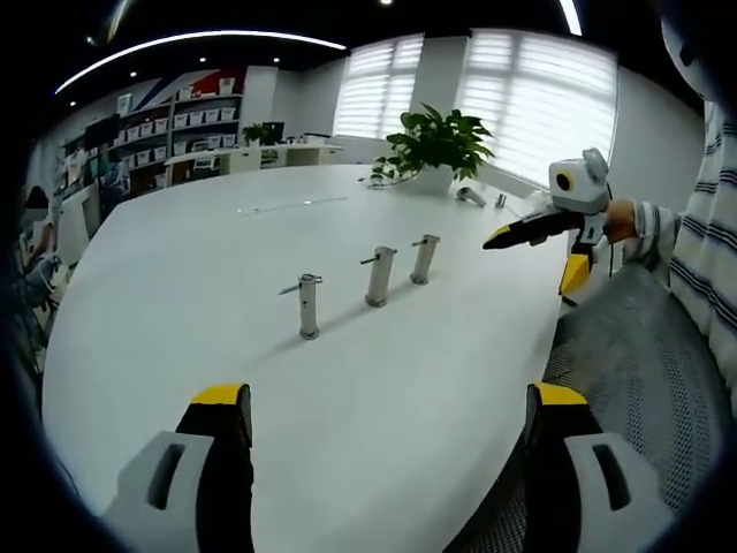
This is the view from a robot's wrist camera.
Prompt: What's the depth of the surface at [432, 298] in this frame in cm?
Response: Approx. 30.3 cm

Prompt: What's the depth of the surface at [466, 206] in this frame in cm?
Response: Approx. 82.3 cm

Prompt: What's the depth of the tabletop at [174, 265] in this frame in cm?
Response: Approx. 26.2 cm

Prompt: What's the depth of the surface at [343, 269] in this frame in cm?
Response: Approx. 32.9 cm

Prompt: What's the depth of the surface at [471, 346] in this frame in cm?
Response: Approx. 24.3 cm

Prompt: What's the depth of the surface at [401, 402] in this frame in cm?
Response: Approx. 17.7 cm

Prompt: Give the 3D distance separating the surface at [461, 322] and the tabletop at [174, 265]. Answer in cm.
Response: Approx. 40.8 cm

